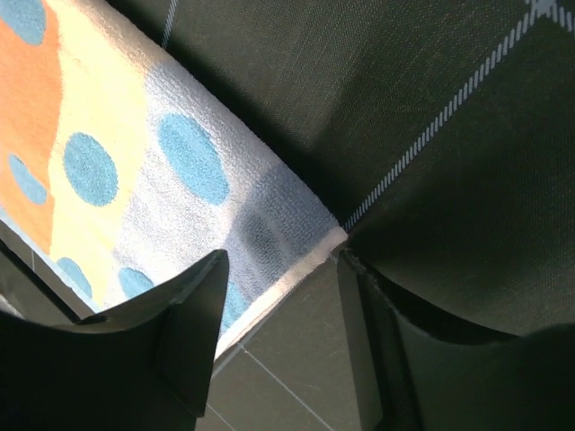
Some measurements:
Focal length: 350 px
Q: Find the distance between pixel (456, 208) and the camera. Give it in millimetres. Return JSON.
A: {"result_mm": 116}
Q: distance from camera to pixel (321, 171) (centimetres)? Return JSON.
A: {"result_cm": 13.7}
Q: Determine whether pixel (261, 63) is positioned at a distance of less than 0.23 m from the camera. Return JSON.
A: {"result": true}
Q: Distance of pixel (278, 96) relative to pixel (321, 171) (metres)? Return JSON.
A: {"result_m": 0.032}
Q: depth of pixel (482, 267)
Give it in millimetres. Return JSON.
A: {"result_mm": 121}
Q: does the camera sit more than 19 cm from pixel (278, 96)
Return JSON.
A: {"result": false}
